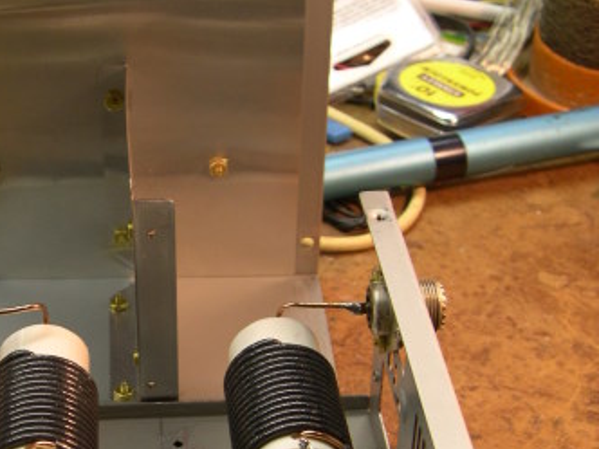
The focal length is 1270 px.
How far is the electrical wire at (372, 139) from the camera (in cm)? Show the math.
Edge pixels: (342, 109), (342, 256)
Actual span ≈ 6.5 cm
Span in pixels = 256 - 109 = 147 px
Depth = focal length · actual span / span in pixels = 1270 · 6.5 / 147 = 56.2 cm
